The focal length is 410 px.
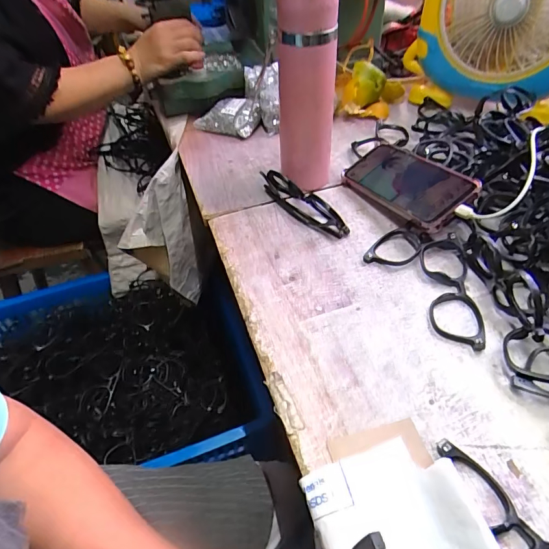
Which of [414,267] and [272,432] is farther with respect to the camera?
[272,432]

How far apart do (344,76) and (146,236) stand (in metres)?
0.441

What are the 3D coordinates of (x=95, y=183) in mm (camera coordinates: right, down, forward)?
(-367, -186, 846)

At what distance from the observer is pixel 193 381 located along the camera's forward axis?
2.774ft

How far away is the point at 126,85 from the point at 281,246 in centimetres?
43.1

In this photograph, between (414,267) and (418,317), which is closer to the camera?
(418,317)

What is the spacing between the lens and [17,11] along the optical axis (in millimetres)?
602

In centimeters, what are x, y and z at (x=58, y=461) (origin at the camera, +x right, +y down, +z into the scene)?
(-15.6, 13.5, 29.9)

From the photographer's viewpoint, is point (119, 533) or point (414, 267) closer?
point (119, 533)

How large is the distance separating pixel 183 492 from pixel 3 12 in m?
0.674

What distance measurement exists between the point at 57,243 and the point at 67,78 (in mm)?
348

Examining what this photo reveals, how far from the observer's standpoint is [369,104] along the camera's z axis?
68.5 centimetres

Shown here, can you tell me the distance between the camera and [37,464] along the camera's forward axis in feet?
0.947

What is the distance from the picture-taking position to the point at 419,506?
28.0cm

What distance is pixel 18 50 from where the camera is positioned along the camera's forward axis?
1.953 feet

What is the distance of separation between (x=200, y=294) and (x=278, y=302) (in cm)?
44.1

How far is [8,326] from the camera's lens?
0.928 m

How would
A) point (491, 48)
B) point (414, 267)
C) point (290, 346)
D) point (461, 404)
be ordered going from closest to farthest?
point (461, 404) → point (290, 346) → point (414, 267) → point (491, 48)

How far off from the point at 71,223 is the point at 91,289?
0.177 meters

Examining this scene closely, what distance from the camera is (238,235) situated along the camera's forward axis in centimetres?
48.9

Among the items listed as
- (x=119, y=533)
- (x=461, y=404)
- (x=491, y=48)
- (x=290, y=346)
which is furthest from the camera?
(x=491, y=48)

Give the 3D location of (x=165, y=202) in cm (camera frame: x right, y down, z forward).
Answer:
(-17.2, -11.3, 65.2)

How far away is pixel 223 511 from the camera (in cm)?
48.1
